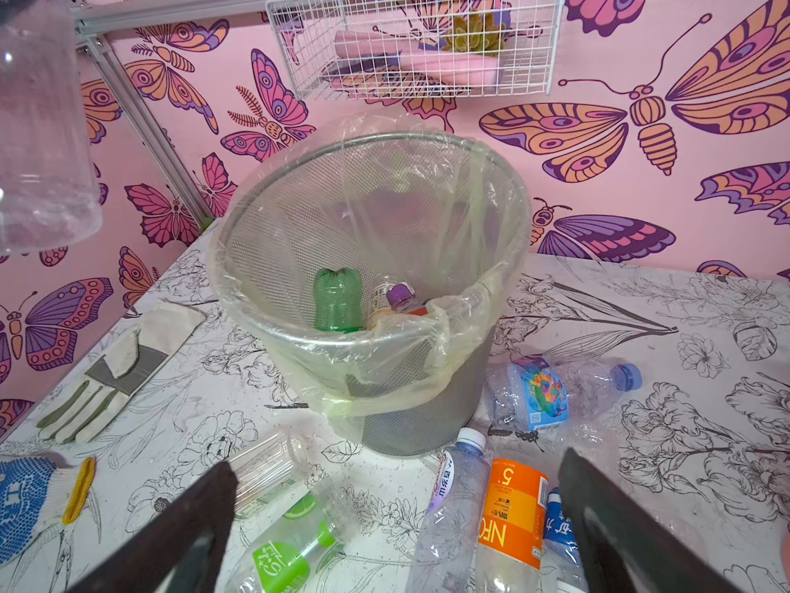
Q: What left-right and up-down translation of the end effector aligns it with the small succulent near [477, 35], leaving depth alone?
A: 0.071 m right and 0.148 m up, then it's aligned.
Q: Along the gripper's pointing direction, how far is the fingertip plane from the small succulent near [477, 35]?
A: Looks like 0.318 m.
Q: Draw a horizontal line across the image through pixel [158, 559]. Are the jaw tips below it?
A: Nope.
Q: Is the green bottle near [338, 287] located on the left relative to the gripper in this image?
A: Yep.
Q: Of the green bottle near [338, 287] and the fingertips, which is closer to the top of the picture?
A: The green bottle near [338, 287] is closer to the top edge than the fingertips.
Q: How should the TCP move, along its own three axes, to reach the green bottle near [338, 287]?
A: In the end effector's own frame, reaching the green bottle near [338, 287] takes a move of 0.073 m left, 0.085 m down and 0.292 m forward.
